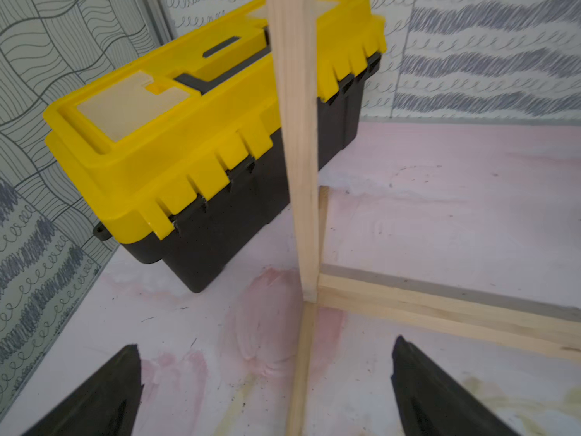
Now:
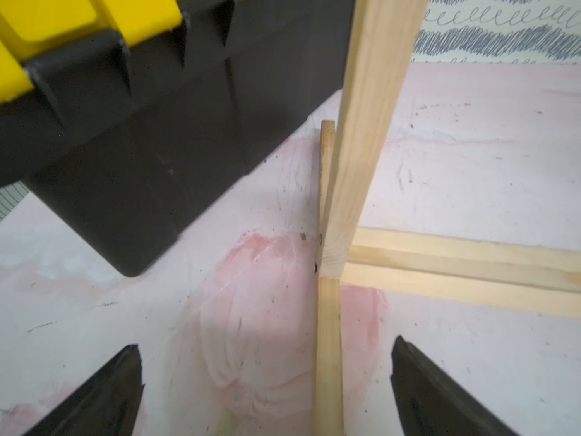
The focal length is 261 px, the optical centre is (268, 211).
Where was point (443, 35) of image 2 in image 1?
[432, 98]
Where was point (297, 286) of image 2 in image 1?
[294, 304]
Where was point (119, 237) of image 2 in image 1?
[193, 273]
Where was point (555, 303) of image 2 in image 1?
[440, 325]
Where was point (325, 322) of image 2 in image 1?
[304, 327]
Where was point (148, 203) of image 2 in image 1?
[208, 254]
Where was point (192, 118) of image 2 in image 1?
[233, 210]
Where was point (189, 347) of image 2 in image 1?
[230, 336]
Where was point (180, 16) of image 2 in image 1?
[229, 181]
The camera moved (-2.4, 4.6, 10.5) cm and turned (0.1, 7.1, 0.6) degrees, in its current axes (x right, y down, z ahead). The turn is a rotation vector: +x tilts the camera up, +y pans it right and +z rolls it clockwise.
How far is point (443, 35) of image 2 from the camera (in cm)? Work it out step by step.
In image 1: (432, 98)
Lens distortion: small, but non-square pixels can throw off triangulation
Depth ≈ 34.6 cm
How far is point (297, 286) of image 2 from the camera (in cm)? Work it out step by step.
In image 1: (294, 304)
Lens distortion: small, but non-square pixels can throw off triangulation
Depth ≈ 16.3 cm
